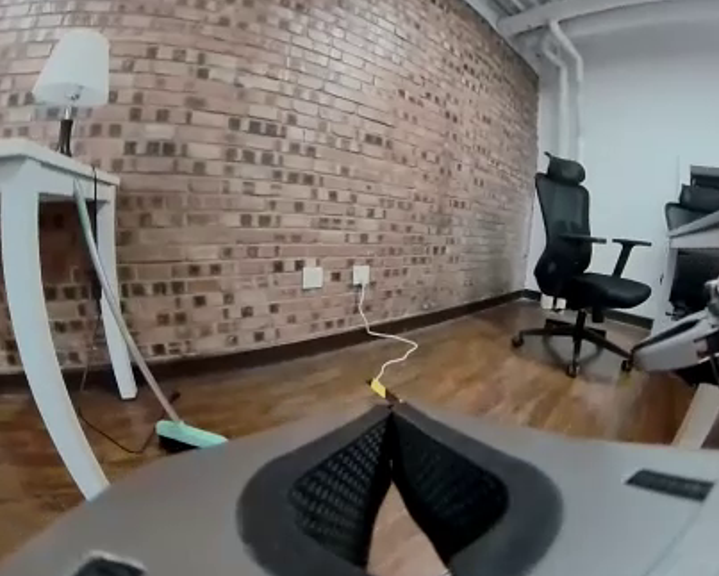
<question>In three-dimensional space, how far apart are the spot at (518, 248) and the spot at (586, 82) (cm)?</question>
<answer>158 centimetres.</answer>
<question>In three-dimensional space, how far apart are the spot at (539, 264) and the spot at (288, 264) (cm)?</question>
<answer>125 centimetres.</answer>
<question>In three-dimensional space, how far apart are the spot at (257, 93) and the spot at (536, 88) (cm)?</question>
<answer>252 centimetres.</answer>
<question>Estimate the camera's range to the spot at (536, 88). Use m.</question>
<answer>1.82 metres.</answer>
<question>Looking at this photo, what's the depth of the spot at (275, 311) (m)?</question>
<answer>1.08 metres.</answer>
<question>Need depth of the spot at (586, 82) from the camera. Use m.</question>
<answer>1.42 metres.</answer>
